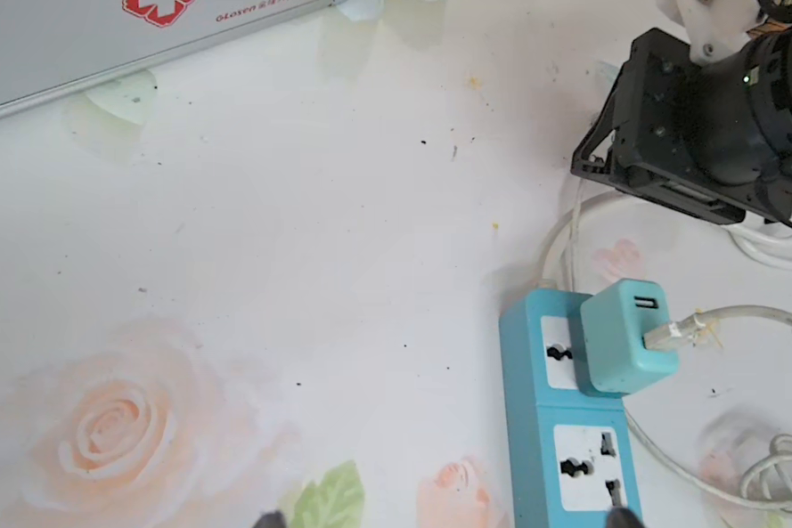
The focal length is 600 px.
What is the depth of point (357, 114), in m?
0.360
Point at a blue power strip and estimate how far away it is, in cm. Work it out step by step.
Location: (569, 446)
Edge pixels: (514, 499), (636, 489)
Apparent span = sqrt((636 - 514)**2 + (499 - 489)**2) = 122 px
Physical span ~ 5.7 cm
Distance = focal length * physical span / apparent span = 600 * 5.7 / 122 = 28.0 cm
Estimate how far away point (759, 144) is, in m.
0.256
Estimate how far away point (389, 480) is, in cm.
27.2
